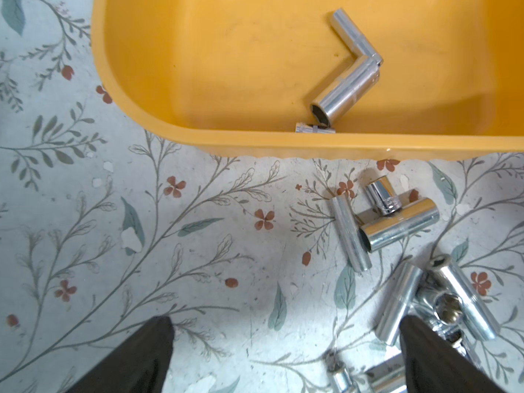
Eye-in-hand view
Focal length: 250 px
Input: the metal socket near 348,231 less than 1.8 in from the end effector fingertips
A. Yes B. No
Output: B. No
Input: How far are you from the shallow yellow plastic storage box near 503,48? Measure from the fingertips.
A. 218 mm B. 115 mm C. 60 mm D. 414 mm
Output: A. 218 mm
